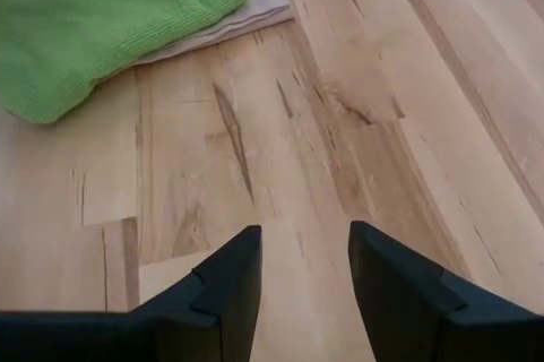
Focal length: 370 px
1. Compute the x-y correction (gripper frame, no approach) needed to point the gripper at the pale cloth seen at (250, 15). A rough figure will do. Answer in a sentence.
Go 3 centimetres to the left and 8 centimetres up.
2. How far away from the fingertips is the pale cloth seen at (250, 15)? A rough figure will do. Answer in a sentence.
I estimate 23 centimetres.
